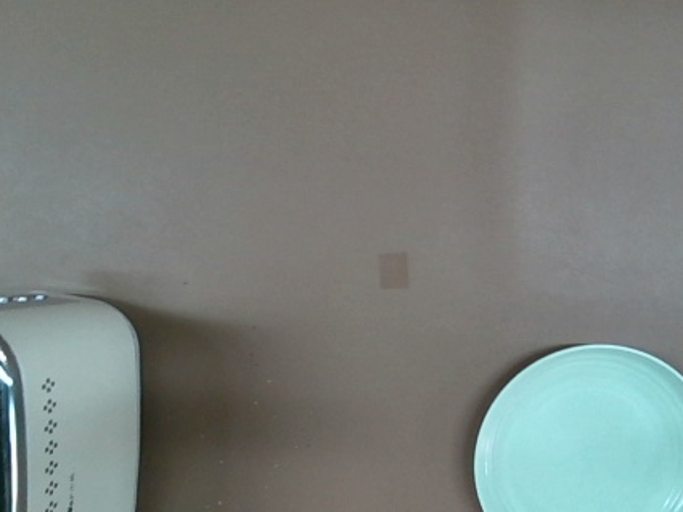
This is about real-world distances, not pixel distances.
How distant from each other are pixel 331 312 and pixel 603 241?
0.233 meters

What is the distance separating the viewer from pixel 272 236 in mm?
531

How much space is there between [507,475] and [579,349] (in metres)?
0.122

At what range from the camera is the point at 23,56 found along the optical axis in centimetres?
55.5

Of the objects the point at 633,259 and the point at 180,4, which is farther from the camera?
the point at 180,4

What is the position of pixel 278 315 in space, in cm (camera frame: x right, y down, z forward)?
(-5.2, 5.1, 52.9)

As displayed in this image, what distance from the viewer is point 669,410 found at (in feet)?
1.583

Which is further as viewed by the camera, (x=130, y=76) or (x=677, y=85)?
(x=130, y=76)

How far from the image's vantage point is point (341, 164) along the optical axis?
0.526 metres

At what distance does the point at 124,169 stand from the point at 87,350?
169 millimetres

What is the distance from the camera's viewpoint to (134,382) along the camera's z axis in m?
0.510

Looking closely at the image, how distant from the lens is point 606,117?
0.504 m

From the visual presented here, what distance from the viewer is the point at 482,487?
49.0cm

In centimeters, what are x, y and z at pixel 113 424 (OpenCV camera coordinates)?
(-17.0, 12.7, 46.9)

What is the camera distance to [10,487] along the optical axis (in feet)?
1.187

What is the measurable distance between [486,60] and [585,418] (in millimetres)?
306

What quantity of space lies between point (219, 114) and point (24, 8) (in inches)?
7.22

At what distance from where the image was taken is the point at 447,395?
1.684 ft

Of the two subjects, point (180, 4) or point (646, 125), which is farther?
point (180, 4)

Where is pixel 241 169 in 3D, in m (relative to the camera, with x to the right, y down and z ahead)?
(-0.081, -0.071, 0.534)

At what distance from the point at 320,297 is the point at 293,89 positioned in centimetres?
17.3
